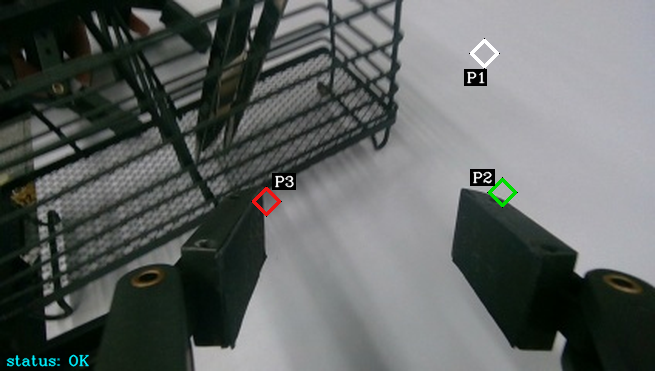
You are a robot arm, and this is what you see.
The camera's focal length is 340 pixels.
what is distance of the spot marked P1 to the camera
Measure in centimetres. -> About 24.6 centimeters
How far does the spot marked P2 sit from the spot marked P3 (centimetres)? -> About 13.3 centimeters
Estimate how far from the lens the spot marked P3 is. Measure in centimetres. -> About 19.8 centimeters
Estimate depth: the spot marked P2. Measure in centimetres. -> About 18.4 centimeters
